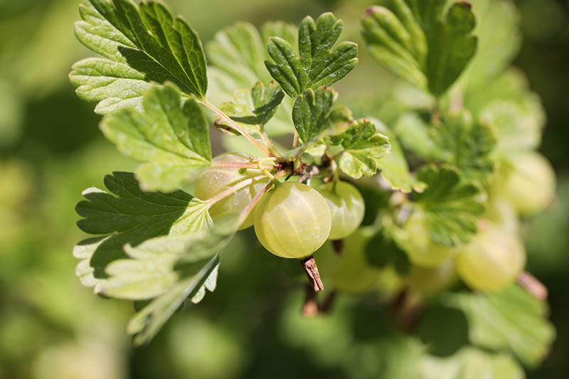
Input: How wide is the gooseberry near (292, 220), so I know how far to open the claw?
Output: ~0.015 metres
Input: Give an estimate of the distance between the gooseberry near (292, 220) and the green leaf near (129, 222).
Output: ~0.034 metres
